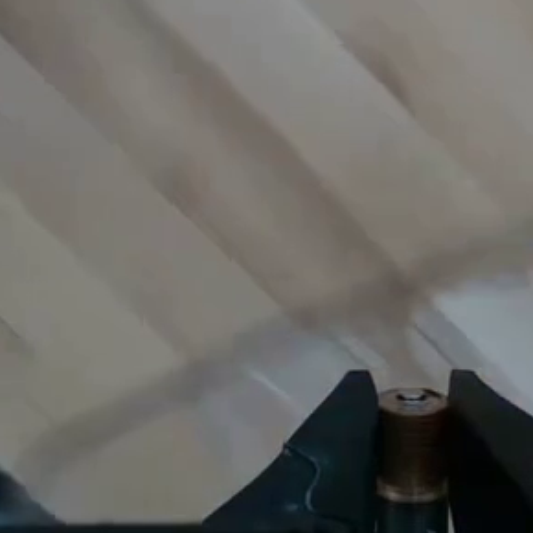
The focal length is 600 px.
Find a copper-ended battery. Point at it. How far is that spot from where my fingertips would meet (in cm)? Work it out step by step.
Where the fingertips would meet: at (411, 393), depth ≈ 10.9 cm
Copper-ended battery: at (412, 407), depth ≈ 9.4 cm
Ahead = object depth − fingertip depth = 9.4 − 10.9 = -1.5 cm
Right of the fingertips ≈ -0.1 cm
Down from the fingertips ≈ 0.0 cm
Distance = √(ahead² + right² + down²) = √((-1.5)² + (-0.1)² + 0.0²) = 1.5 cm
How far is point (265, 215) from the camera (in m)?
0.247
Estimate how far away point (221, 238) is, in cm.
25.0
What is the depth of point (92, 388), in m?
0.268
